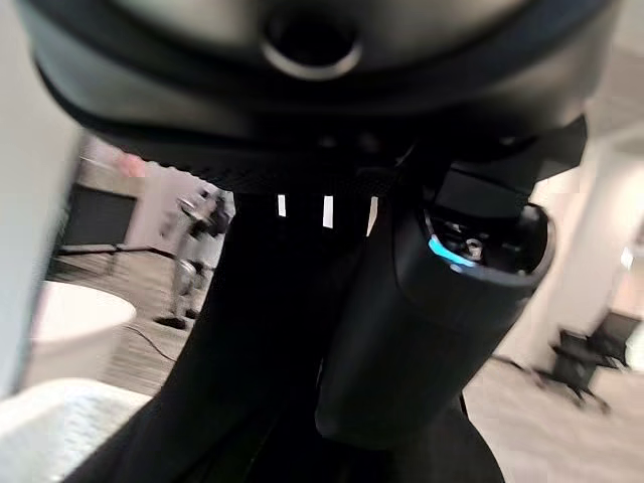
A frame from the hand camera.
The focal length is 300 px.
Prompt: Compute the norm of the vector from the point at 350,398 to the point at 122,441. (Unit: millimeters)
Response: 76 mm or so.

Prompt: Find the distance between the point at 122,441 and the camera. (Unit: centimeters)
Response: It's 9.6 cm away.

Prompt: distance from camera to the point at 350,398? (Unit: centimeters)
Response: About 7.9 cm.

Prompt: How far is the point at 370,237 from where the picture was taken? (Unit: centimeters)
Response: The camera is 7.1 cm from the point at 370,237.

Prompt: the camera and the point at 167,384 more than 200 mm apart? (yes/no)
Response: No

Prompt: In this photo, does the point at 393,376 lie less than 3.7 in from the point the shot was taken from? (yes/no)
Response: Yes

